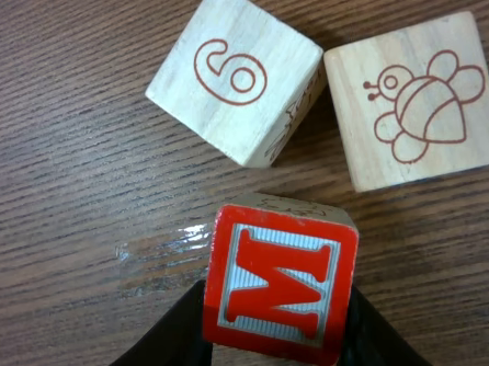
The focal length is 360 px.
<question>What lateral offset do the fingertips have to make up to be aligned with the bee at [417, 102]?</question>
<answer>It's 2.8 cm to the right.</answer>
